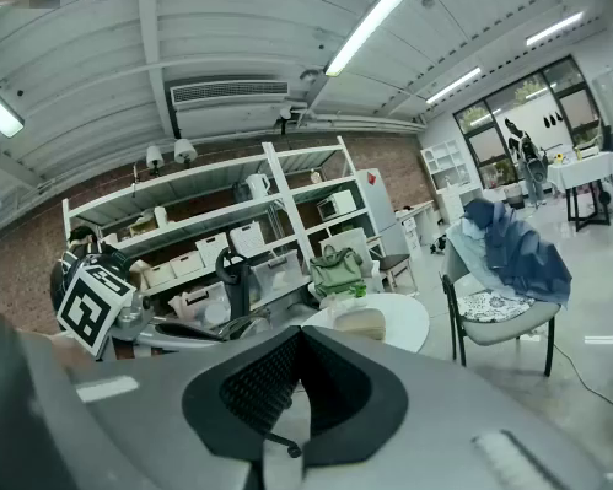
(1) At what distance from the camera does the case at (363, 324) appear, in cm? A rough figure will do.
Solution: 54 centimeters.
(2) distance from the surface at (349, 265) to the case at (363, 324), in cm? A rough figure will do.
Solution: 104 centimeters.
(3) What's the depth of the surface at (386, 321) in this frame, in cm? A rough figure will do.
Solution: 55 centimeters.
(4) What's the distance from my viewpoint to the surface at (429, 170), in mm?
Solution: 3787 millimeters.
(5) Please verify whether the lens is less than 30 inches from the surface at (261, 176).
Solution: No.
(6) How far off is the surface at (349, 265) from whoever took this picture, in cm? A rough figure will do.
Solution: 156 centimeters.
